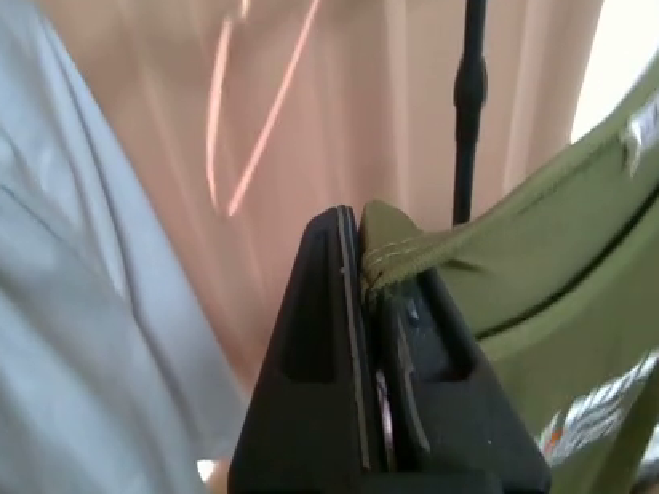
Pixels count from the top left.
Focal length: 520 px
The spot at pixel (397,168) appears at a camera distance of 1027 millimeters.
The spot at pixel (183,203) and the spot at pixel (66,77) differ in depth, and the closer of them is the spot at pixel (66,77).
The vector from the spot at pixel (66,77) to the spot at pixel (63,282) has a length of 155 millimeters.
